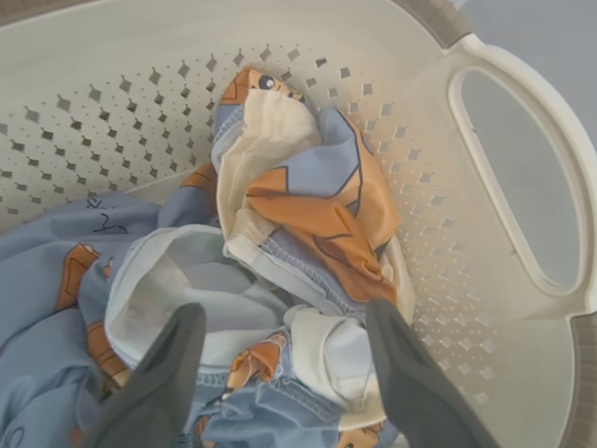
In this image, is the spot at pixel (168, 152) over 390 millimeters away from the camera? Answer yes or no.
no
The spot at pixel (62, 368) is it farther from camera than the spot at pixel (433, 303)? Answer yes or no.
no
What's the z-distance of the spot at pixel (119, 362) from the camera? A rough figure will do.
approx. 167 millimeters
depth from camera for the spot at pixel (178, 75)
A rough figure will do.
approx. 160 millimeters
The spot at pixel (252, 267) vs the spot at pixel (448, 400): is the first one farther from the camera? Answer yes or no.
yes
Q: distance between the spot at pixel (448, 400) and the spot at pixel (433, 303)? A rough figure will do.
approx. 144 millimeters
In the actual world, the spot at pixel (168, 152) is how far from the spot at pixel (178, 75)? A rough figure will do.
approx. 43 millimeters
